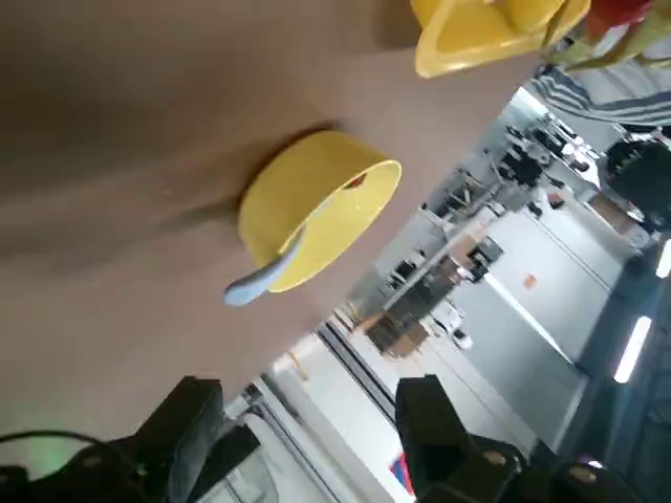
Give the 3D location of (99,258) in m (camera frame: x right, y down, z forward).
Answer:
(-0.118, 0.001, 0.199)

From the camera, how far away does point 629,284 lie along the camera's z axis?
6215 mm

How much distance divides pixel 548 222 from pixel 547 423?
3.225 meters

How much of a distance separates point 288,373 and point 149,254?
382.6 cm

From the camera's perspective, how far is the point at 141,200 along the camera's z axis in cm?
18.7

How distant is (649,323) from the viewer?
4898mm

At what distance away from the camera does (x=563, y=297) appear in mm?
6414

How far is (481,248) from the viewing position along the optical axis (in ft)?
8.446

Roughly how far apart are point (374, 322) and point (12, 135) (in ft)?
9.759

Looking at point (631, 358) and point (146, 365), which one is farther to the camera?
point (631, 358)

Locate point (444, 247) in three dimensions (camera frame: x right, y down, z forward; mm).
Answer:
(630, -47, 2430)

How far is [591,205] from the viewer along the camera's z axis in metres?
1.936

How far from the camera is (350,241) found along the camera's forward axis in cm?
32.4

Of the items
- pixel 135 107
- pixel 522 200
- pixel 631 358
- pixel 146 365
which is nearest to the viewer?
pixel 135 107

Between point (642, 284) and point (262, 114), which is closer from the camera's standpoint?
point (262, 114)

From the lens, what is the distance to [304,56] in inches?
7.45

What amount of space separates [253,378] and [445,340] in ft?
15.879

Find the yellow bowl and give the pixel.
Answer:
(314,215)
